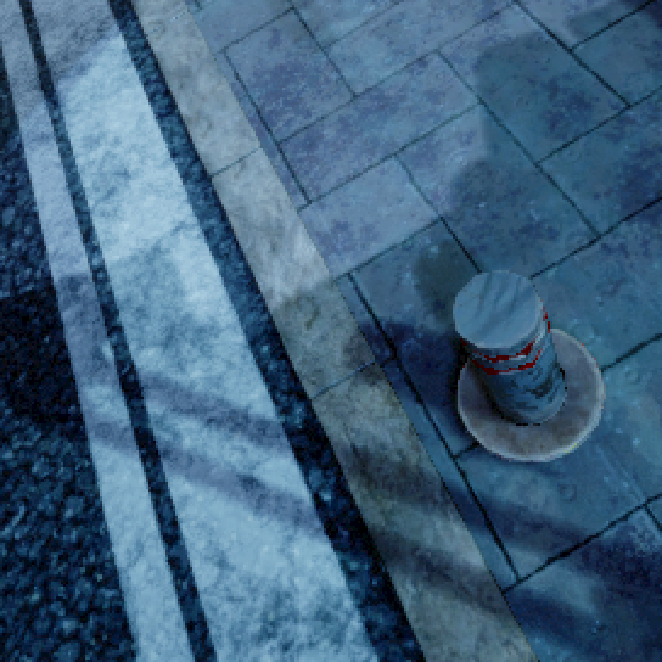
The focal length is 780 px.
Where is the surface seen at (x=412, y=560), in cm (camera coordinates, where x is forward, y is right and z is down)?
(240, 25, 67)

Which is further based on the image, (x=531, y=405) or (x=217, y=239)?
(x=217, y=239)

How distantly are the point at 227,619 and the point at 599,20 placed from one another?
2684mm

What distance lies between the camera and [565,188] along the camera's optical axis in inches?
110

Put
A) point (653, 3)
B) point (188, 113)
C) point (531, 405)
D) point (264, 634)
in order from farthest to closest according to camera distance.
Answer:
point (188, 113)
point (653, 3)
point (264, 634)
point (531, 405)

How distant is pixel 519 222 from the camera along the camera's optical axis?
2.81 m

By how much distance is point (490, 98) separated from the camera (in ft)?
10.3

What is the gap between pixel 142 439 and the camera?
2.98 m

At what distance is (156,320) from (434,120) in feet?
4.64

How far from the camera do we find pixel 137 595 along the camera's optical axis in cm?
270

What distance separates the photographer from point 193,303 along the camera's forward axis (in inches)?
126

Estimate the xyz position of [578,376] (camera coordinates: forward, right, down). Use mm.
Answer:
(2408, 768, 129)

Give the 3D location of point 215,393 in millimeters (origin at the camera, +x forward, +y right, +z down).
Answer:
(2961, -425, 215)

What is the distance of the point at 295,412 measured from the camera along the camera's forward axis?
2.82 meters

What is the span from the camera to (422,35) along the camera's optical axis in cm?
344

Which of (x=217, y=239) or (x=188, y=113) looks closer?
(x=217, y=239)

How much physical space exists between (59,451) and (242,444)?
0.77 m

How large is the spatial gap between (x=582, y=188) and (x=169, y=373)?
171 centimetres

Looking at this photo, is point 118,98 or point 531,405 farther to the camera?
point 118,98

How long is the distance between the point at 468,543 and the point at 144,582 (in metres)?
1.10

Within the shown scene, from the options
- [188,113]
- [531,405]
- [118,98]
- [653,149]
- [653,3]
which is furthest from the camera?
[118,98]

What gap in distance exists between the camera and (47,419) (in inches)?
125

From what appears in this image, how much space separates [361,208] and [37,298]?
153 cm
